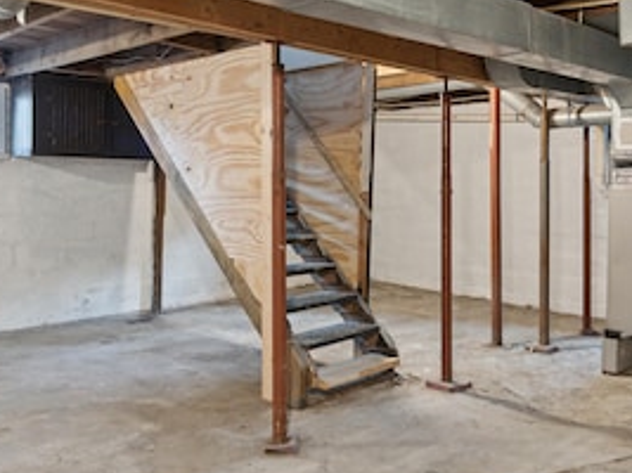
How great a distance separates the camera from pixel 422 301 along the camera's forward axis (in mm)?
6482

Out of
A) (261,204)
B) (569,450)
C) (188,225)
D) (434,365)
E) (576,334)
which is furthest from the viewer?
(188,225)

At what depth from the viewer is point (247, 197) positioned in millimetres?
3580

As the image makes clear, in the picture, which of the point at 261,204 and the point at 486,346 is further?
the point at 486,346

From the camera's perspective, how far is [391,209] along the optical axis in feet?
24.7

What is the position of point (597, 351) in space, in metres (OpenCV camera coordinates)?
(1.86, 0.74, 4.47)

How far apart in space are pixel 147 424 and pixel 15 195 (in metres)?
2.87

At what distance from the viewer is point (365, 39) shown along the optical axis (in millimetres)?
2999

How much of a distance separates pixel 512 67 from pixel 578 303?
2.96 metres

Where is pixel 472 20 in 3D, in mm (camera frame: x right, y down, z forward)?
(553, -766, 2303)

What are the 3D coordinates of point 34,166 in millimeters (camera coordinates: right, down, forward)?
(-2220, -574, 5444)

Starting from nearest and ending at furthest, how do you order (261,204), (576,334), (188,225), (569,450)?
(569,450) → (261,204) → (576,334) → (188,225)

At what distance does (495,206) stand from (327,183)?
1064 mm

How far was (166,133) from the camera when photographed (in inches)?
160

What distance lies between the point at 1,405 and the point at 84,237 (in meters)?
2.38

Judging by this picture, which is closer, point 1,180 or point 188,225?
point 1,180

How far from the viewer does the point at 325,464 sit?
2.76 m

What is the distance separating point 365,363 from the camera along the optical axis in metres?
3.76

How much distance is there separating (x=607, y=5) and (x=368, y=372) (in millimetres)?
2212

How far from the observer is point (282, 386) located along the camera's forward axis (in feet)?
9.52

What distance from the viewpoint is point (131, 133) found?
568 centimetres

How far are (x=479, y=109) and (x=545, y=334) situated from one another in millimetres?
2674

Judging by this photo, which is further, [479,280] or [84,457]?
[479,280]
